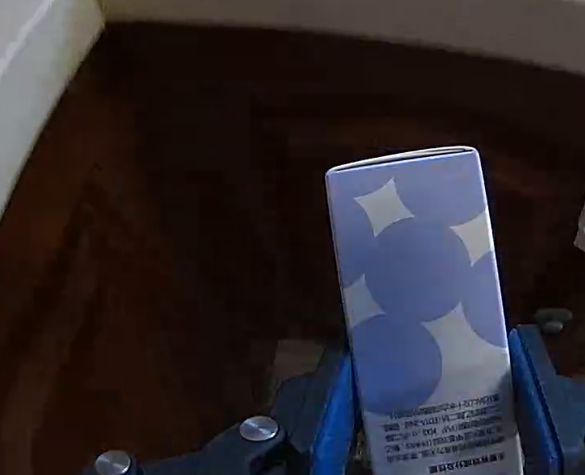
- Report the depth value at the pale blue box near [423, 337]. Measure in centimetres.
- It's about 10.2 centimetres away.
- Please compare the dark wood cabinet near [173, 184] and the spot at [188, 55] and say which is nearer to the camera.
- The spot at [188, 55] is nearer.
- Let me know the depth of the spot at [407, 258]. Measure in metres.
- Roughly 0.103 metres.
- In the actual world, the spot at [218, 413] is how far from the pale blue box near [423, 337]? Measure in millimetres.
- About 504 millimetres.
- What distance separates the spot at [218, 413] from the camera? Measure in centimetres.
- The depth is 55.7 centimetres.
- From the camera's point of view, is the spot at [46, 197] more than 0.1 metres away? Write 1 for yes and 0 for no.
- 1
